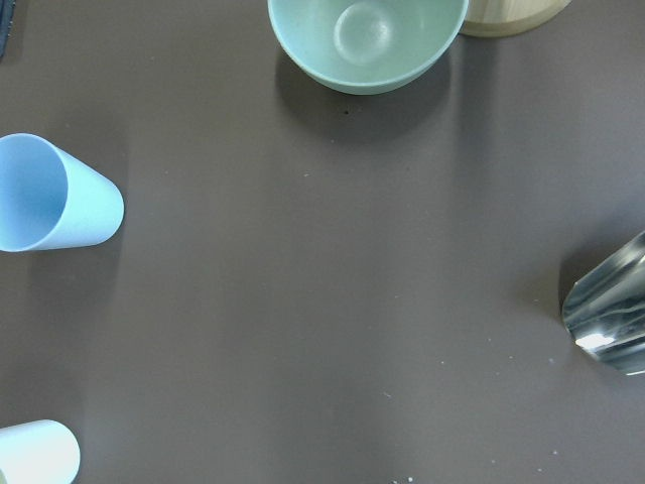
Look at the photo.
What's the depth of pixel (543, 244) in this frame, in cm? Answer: 33.4cm
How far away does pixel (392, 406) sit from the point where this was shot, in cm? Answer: 33.6cm
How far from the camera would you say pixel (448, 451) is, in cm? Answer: 32.9cm
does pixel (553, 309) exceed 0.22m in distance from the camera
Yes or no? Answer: yes
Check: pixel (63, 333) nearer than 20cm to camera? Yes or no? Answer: no
